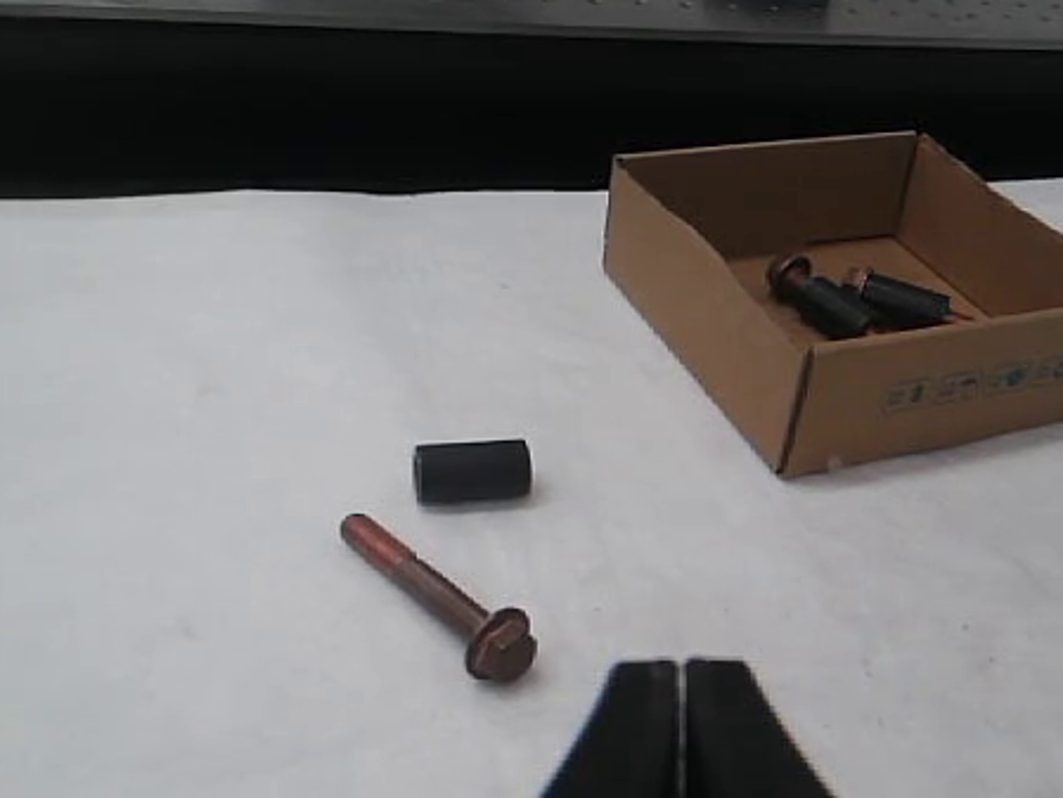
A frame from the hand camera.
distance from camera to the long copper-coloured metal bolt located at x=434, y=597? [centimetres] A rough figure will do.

30cm

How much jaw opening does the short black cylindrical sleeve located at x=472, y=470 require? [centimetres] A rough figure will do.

2cm

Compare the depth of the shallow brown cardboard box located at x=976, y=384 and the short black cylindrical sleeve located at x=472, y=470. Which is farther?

The shallow brown cardboard box

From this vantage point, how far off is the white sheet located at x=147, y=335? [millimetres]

396mm

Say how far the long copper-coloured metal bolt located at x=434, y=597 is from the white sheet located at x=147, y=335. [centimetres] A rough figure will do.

17cm

